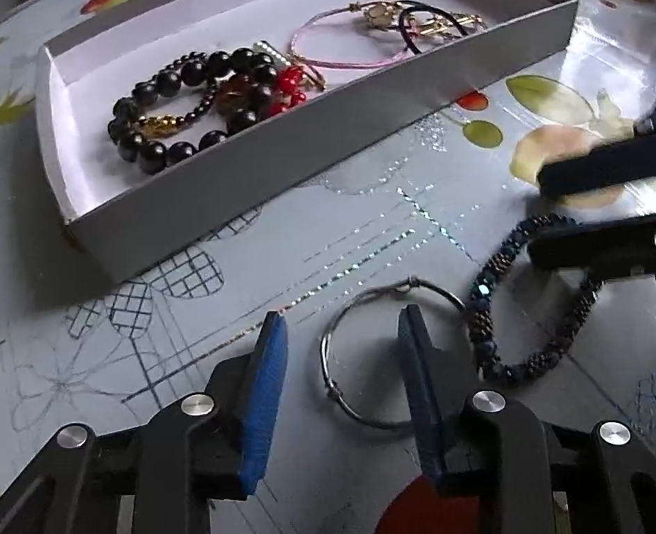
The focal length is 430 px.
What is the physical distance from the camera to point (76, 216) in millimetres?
122

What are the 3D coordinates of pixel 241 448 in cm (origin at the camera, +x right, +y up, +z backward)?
(-1.6, -3.4, -7.5)

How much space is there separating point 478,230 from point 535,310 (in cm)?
3.7

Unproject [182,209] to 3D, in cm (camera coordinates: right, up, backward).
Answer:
(-5.0, 1.9, -13.9)

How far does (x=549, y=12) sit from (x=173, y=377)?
0.248m

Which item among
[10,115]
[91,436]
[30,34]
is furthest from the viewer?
[30,34]

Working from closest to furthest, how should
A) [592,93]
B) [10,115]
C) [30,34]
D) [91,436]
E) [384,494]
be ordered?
[91,436] → [384,494] → [592,93] → [10,115] → [30,34]

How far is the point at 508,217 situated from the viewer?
15.3 cm

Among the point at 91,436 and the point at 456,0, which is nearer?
the point at 91,436

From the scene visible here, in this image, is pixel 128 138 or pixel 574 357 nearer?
pixel 574 357

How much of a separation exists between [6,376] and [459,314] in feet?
0.564

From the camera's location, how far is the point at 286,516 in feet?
0.345

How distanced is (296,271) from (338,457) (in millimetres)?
65

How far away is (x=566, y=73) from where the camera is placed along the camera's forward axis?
8.06 inches

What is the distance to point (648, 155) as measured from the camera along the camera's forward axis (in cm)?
11.9

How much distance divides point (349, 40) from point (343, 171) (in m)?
0.110

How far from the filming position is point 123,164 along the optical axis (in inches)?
7.15

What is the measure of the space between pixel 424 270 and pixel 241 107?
0.108 m

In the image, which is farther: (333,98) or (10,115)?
(10,115)

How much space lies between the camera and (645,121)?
0.122 metres

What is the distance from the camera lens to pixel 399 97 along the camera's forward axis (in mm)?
163

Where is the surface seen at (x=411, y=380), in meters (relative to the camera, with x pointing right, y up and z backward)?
(0.020, -0.028, -0.100)

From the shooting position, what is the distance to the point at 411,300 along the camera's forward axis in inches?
5.47
